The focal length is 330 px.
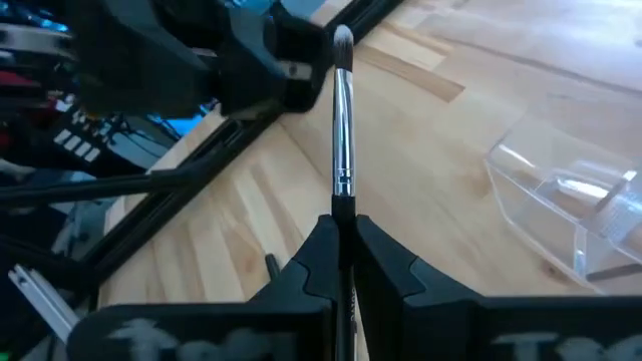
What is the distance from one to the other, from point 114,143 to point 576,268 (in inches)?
68.04

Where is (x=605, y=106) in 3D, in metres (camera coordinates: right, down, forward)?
(0.215, -0.055, 0.243)

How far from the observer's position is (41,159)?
1.375 m

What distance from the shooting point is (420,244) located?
26.4 cm

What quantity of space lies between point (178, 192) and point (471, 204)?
1.326 feet

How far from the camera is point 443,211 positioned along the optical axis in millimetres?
268

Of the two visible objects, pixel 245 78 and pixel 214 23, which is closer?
pixel 245 78

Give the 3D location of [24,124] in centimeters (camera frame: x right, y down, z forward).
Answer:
(-117.8, -22.1, 129.4)

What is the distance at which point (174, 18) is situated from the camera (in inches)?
6.67

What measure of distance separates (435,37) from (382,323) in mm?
394

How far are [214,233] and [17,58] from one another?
0.998 ft

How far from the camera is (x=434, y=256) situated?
0.253m

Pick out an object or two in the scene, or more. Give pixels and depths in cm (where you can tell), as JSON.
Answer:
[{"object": "thin dark brush", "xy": [342, 119], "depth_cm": 10.5}, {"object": "clear holder", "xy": [562, 205]}]

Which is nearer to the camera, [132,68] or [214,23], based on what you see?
[132,68]

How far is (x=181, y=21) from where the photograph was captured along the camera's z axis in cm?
17.2

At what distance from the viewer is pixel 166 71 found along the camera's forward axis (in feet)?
0.393

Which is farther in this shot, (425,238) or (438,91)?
(438,91)

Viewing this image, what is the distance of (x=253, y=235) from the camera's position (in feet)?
1.238
